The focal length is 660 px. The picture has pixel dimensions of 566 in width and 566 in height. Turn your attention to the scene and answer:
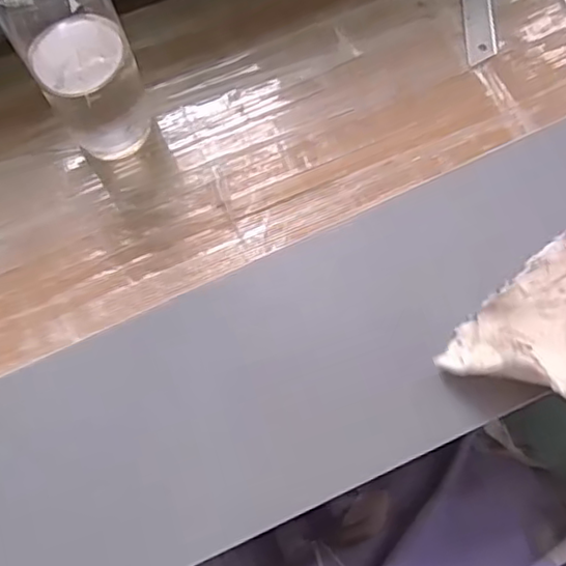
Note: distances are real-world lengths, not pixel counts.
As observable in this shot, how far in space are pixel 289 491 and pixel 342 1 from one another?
321 mm

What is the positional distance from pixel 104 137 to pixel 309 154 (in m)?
0.133

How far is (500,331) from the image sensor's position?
34.8 cm

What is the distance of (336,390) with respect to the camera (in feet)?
1.341

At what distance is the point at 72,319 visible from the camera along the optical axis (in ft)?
1.240

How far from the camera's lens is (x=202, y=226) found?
1.289 feet

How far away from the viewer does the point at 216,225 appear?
393mm

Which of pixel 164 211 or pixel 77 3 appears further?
pixel 164 211

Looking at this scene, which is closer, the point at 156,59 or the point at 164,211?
the point at 164,211

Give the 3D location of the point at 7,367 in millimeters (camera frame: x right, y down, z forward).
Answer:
(-156, 48, 367)

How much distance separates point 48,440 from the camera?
361 millimetres

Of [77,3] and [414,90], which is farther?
[414,90]

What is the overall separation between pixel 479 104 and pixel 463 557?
0.879 ft

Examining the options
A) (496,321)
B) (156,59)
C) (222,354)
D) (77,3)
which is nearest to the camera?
(77,3)

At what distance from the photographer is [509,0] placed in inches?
17.14

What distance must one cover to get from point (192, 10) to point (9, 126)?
151mm

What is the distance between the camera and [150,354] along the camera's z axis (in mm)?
381

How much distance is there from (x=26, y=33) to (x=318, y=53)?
7.40 inches

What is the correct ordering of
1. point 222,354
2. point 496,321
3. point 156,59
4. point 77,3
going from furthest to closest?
point 156,59, point 222,354, point 496,321, point 77,3

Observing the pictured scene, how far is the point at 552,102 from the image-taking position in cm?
40.8

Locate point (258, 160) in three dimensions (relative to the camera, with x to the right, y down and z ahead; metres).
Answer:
(-0.015, -0.077, 0.405)

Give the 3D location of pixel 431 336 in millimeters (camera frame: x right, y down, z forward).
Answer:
(90, 32, 410)

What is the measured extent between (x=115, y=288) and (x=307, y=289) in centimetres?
11.6
